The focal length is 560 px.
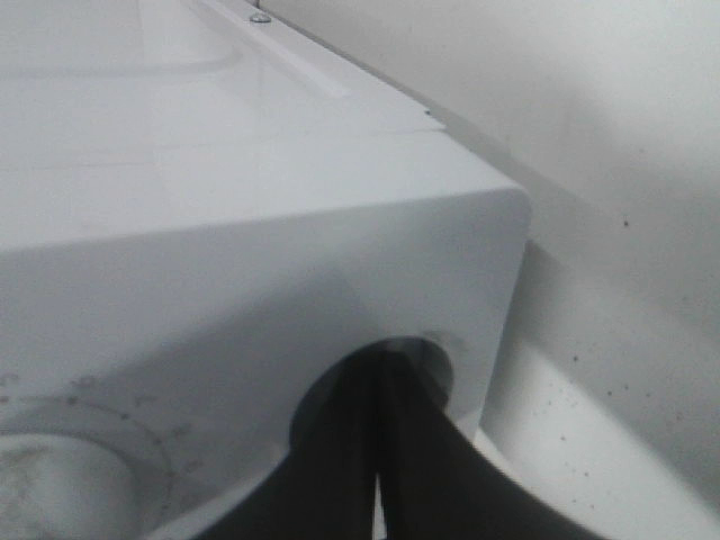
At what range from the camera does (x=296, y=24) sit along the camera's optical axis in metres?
0.256

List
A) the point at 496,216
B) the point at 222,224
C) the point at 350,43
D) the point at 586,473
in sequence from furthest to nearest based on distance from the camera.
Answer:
the point at 350,43 > the point at 586,473 > the point at 496,216 > the point at 222,224

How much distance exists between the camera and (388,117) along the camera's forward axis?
0.128m

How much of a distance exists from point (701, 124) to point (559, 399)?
0.066 metres

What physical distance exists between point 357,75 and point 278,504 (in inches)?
4.79

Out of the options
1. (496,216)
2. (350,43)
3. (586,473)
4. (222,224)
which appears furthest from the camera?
(350,43)

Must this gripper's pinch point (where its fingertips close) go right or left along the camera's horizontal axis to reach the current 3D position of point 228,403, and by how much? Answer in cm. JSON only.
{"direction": "left", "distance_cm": 2.1}

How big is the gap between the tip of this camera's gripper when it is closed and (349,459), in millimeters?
38

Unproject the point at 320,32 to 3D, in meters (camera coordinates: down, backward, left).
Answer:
(-0.089, -0.231, 0.016)

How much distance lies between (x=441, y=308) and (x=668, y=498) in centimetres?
5.4

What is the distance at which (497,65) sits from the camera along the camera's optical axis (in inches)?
5.28

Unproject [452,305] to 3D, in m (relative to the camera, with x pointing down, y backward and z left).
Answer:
(0.010, -0.105, -0.017)

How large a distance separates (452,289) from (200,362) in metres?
0.046

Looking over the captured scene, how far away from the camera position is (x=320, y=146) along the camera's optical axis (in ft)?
0.350

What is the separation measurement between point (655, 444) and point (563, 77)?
7.3 cm

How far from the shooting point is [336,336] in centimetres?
9.5

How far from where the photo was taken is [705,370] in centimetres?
9.4

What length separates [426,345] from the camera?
0.107m

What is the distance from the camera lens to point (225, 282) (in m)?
0.082

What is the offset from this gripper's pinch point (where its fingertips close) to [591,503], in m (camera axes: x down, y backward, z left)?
(0.023, -0.001, -0.049)

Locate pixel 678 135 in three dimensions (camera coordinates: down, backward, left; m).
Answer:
(-0.019, -0.094, -0.053)

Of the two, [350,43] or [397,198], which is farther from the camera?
[350,43]

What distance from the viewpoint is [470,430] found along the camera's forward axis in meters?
0.128

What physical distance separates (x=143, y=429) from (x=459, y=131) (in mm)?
106

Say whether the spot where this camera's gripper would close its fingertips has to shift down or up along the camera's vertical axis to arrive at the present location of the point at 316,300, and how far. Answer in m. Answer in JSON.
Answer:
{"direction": "up", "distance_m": 0.023}

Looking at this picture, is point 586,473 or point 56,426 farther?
point 586,473

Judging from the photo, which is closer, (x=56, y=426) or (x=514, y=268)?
(x=56, y=426)
